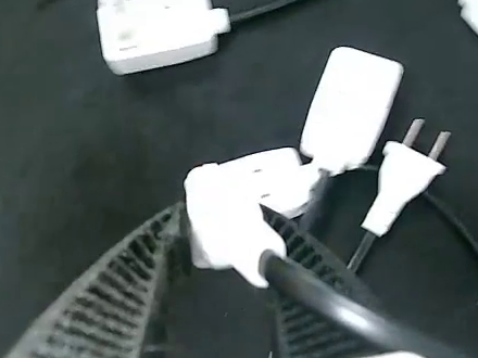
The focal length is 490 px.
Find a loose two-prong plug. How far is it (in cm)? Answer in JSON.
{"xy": [403, 175], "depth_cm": 20.6}
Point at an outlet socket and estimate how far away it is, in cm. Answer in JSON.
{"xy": [353, 107], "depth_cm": 20.5}
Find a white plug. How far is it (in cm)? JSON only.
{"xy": [225, 209], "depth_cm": 12.3}
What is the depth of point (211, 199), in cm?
12.6
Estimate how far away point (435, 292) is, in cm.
21.3
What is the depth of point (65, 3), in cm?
23.7
